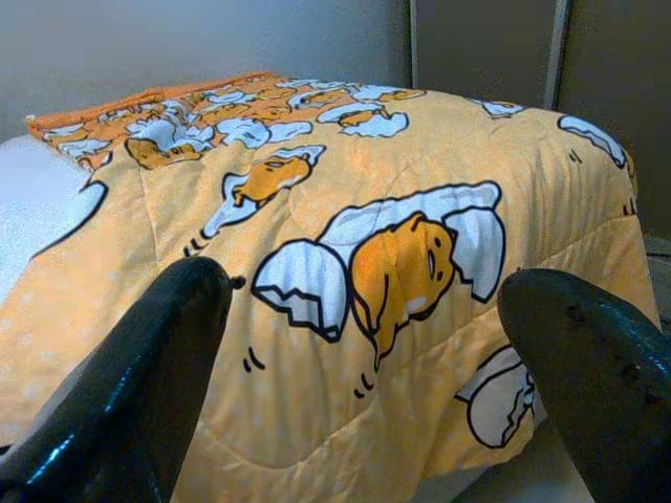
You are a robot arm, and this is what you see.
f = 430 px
Input: What's the distance from my viewpoint to point column 244, row 82 in m? Tell me briefly.
Output: 1.388 m or so.
Input: Checking: how far is point column 200, row 454 from point column 274, row 318 in m? Answer in a sentence.
Output: My estimate is 0.131 m.
Input: Tell me if point column 274, row 318 is beyond 0.2 m from the camera. (Y/N)
Output: Y
Input: What's the distance from my viewpoint to point column 444, row 415 in m? Tell me briefly.
Output: Depth: 0.522 m.
Input: What's the camera's distance to point column 605, row 347 in m? Answer in a sentence.
Output: The depth is 0.069 m.
Input: I want to know how far point column 200, row 454 is from the camera. Use m. Tell me briefly.
Output: Estimated at 0.370 m.
Input: quick q: point column 642, row 257 under 1 m from the cam? (Y/N)
Output: Y
